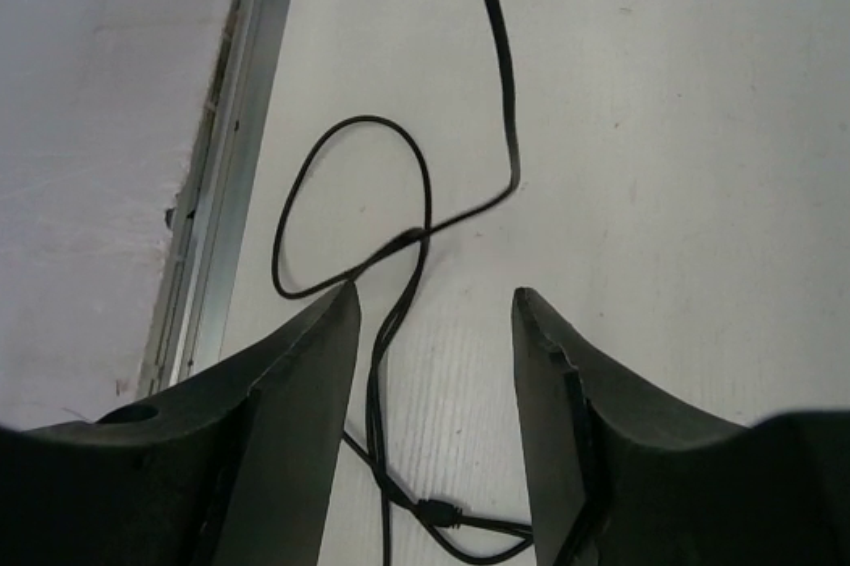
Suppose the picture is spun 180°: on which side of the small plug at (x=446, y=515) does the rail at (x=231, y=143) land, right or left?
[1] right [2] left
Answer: [1] right
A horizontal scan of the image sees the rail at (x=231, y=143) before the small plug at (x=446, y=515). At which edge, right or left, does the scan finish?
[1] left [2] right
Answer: [2] right
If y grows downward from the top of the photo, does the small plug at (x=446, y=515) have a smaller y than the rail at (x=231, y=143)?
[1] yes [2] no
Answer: [2] no
